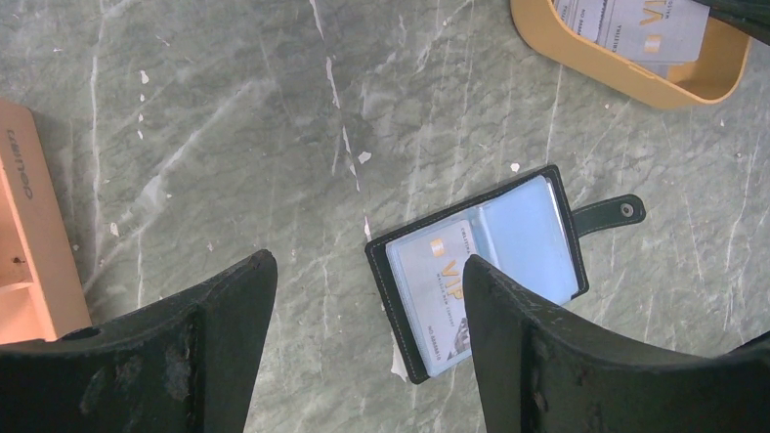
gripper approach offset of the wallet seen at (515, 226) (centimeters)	9.7
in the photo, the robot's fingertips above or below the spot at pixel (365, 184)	below
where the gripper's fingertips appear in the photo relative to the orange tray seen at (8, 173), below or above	below
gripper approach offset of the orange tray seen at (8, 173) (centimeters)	4.0
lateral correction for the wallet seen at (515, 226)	right
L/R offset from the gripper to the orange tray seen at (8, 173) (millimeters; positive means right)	-152
